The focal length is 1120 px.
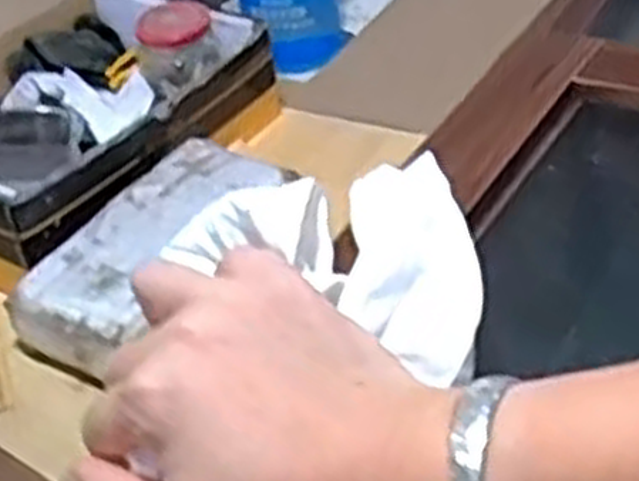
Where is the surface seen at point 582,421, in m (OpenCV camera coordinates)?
(0.071, 0.049, 0.303)

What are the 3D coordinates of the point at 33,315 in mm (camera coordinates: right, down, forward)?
(-191, 50, 759)

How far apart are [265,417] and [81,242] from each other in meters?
0.481

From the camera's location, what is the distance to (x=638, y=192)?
0.549 meters

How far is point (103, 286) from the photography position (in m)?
0.758

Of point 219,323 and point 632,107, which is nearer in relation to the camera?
point 219,323

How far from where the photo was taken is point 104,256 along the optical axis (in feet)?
2.571

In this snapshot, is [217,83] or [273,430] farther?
[217,83]

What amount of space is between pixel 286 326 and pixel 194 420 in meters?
0.045

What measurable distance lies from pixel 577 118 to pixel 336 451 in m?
0.283

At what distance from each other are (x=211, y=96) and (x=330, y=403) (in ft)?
1.984

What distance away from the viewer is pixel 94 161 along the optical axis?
0.841 m

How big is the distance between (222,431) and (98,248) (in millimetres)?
468

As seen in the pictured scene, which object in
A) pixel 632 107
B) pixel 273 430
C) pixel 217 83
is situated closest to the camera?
pixel 273 430

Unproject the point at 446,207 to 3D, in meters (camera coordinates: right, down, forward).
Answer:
(0.048, -0.013, 0.421)

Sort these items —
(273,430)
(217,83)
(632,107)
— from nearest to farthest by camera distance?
1. (273,430)
2. (632,107)
3. (217,83)

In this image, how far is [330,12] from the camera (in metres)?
1.146

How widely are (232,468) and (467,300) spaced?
4.38 inches

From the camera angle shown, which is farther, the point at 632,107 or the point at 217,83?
the point at 217,83

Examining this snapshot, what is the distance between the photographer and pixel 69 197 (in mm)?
833

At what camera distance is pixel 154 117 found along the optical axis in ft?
2.842

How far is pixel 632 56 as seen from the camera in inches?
22.47

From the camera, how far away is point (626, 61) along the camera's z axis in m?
0.568
